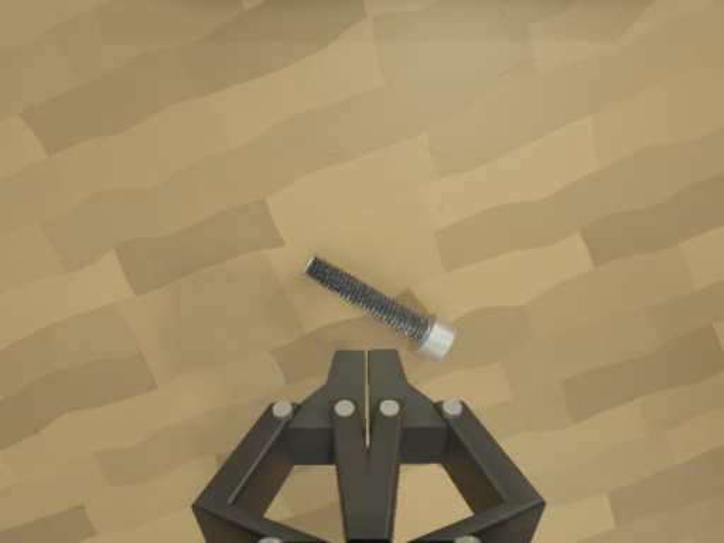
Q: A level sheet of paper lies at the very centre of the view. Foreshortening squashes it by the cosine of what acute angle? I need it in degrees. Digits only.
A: 14
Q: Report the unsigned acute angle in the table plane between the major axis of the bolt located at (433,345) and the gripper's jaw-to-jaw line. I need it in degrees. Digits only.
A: 32
